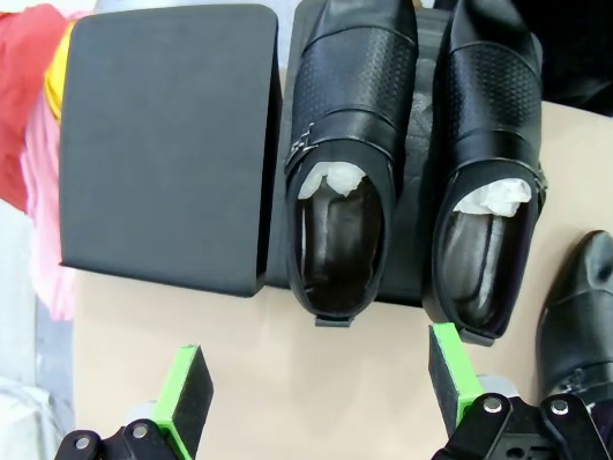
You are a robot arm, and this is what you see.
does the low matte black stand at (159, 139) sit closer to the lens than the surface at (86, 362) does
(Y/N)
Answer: Y
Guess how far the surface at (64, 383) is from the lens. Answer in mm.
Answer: 1411 millimeters
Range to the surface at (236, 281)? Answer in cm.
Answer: 36.4 centimeters
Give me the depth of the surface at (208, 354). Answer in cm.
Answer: 42.9 centimeters
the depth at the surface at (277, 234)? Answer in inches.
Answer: 13.9 inches
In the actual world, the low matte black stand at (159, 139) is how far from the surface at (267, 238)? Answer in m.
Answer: 0.130 meters
